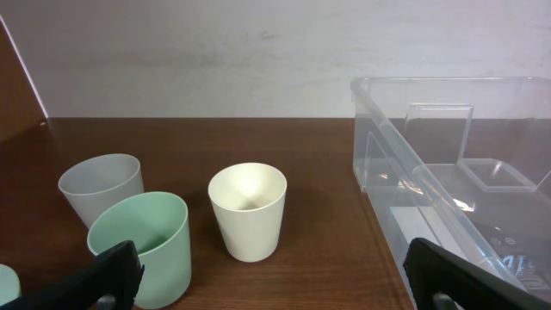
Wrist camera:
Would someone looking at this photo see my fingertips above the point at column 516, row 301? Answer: Yes
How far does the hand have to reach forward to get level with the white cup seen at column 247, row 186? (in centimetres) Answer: Approx. 19.7 centimetres
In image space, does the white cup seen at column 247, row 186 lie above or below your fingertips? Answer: Above
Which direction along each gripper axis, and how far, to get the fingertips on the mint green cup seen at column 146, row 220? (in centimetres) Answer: Left 12.5 centimetres / down 10.2 centimetres / forward 14.4 centimetres
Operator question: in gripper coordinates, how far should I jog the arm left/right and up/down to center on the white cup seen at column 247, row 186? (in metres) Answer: Left 0.032 metres / down 0.097 metres
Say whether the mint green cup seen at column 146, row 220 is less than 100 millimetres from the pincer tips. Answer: No
